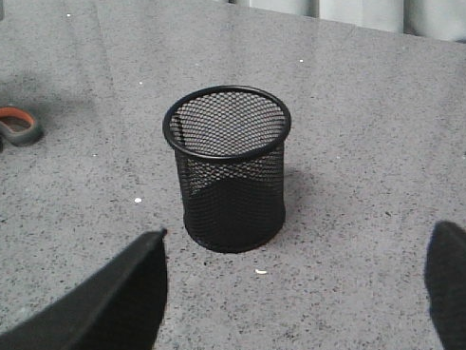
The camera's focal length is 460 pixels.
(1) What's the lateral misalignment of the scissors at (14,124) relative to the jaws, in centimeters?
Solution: left 27.6cm
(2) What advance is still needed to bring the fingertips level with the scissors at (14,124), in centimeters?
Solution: 34.0cm
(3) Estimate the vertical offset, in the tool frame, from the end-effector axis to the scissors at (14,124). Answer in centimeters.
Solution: down 8.2cm
